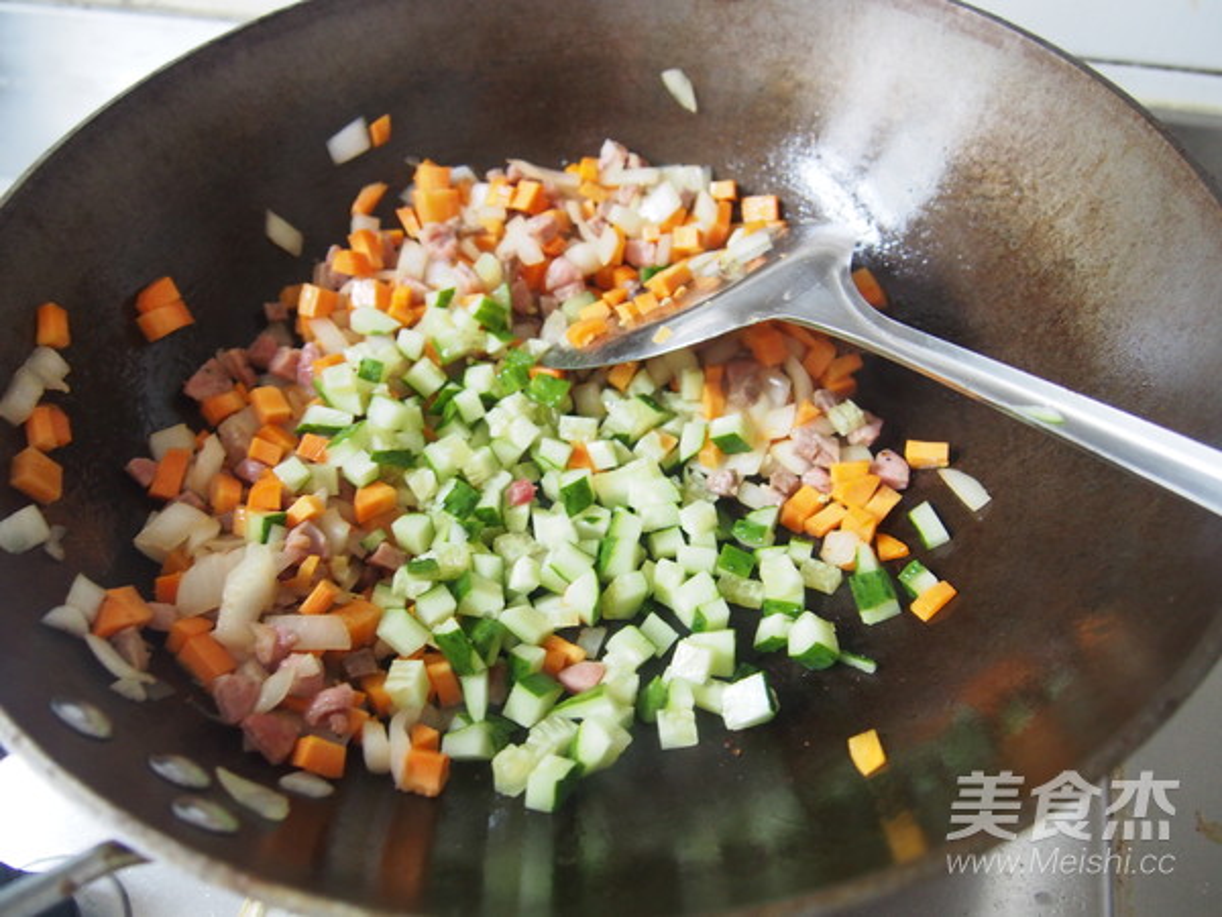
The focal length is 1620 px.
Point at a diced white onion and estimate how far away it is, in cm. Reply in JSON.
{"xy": [176, 530], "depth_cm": 39.1}
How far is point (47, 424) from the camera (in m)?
0.377
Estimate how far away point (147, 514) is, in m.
0.398
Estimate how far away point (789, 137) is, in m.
0.447
